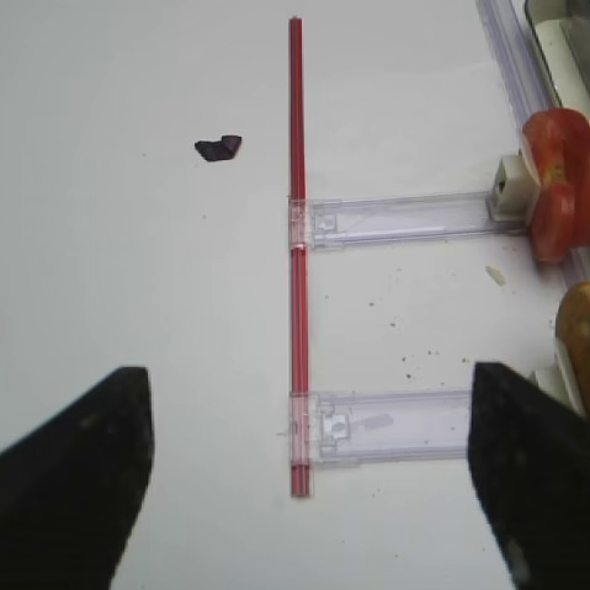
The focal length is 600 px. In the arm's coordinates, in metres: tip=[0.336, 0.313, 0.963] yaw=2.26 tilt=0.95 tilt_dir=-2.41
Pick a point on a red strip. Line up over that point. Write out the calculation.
Red strip: at (301, 384)
Spot straight below the gripper: (329, 552)
Error right in the picture ~ -0.013 m
Error up in the picture ~ 0.080 m
Picture right, in the arm's axes = (cos(yaw), sin(yaw)) = (cos(2.26), sin(2.26)) = (-0.636, 0.772)
Picture up, in the arm's axes = (-sin(yaw), cos(yaw)) = (-0.772, -0.636)
Move = error right * picture right + error up * picture up = -0.013 * (-0.636, 0.772) + 0.080 * (-0.772, -0.636) = (-0.053, -0.061) m
Goal = tip + move = (0.336, 0.313) + (-0.053, -0.061) = (0.283, 0.252) m
Distance to move = sqrt((-0.053)**2 + (-0.061)**2) = 0.081 m
Already lined up (within 0.02 m)? 0.081 >= 0.02, so no
